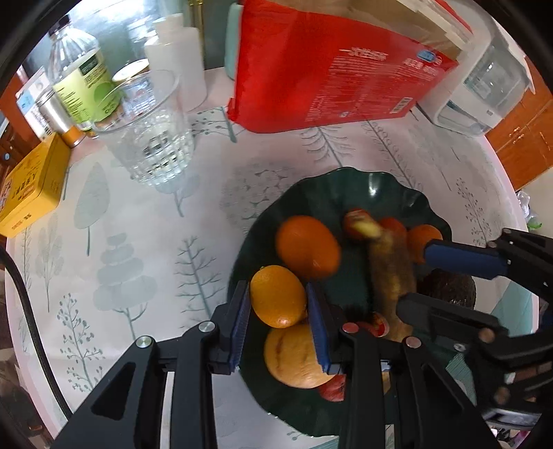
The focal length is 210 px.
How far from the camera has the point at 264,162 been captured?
203mm

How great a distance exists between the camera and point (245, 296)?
104 millimetres

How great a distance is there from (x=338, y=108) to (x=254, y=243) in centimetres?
17.2

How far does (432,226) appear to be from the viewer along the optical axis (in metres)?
0.16

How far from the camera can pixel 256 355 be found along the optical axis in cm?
12.8

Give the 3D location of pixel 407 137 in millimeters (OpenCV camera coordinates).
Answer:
(196, -143, 248)

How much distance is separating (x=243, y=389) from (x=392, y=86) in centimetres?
33.5

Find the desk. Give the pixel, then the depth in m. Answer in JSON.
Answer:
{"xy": [137, 242], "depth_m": 0.164}

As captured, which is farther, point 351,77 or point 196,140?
point 196,140

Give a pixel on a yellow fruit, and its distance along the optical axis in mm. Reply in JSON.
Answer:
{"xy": [298, 356], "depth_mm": 104}

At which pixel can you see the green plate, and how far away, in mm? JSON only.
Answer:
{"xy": [345, 187], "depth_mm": 177}

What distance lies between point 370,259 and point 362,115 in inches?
7.59

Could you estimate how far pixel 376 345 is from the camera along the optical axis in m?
0.06

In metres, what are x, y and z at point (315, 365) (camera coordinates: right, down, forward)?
(0.023, 0.075, 0.103)

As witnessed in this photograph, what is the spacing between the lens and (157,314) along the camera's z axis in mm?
149

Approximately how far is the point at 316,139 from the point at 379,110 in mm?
105

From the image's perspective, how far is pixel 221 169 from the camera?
0.20m

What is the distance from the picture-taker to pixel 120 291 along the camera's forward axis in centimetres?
14.9

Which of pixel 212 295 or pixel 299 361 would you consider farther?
pixel 212 295

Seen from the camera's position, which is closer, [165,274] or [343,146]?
[165,274]
